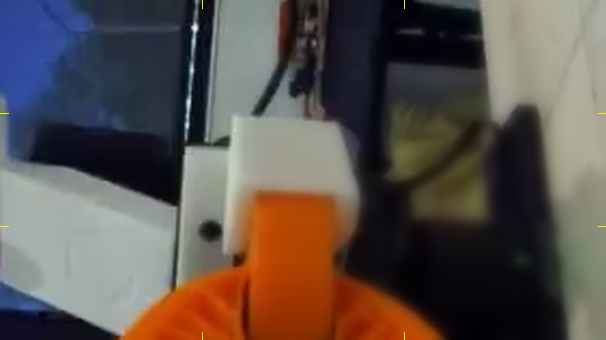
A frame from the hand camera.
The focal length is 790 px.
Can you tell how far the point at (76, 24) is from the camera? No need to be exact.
2.4 metres.

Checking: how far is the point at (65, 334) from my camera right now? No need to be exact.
2.0 metres.

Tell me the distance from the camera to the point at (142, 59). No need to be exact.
2.4 metres.

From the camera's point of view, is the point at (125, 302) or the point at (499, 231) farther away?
The point at (499, 231).

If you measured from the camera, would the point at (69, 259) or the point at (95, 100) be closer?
The point at (69, 259).

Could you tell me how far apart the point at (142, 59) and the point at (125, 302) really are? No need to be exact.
2.2 metres.

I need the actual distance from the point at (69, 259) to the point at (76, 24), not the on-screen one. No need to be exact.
2.3 metres.

